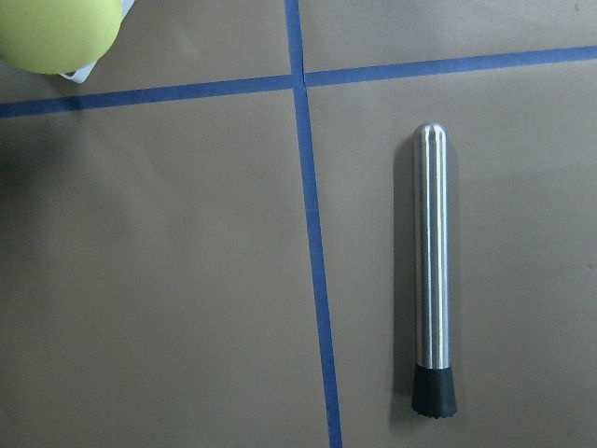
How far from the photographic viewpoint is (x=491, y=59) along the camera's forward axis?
0.313 metres

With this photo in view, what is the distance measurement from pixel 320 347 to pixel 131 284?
0.486 ft

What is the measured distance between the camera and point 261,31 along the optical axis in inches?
12.05

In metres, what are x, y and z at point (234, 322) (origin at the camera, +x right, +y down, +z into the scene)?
(-0.048, 0.072, 0.325)

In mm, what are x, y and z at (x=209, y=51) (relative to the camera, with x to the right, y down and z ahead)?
(-63, -123, 306)

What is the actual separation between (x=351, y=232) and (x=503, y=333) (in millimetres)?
142

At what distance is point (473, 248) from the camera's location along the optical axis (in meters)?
0.326

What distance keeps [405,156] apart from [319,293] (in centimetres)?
12.0

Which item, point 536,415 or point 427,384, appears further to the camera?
point 536,415

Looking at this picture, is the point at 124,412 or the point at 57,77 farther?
the point at 124,412

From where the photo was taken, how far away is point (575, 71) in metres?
0.316

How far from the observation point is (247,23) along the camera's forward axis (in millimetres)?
305

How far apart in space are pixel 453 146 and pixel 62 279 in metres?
0.304

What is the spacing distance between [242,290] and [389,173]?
13.9cm

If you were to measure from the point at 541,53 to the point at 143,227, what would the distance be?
12.43 inches

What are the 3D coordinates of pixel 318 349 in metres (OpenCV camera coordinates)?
(0.015, 0.093, 0.330)

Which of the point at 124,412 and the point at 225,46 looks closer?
the point at 225,46

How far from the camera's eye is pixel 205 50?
0.306m

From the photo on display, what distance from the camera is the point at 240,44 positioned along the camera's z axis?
0.306 meters

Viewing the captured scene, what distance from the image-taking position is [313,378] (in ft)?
1.088

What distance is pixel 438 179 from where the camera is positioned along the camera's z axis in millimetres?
304
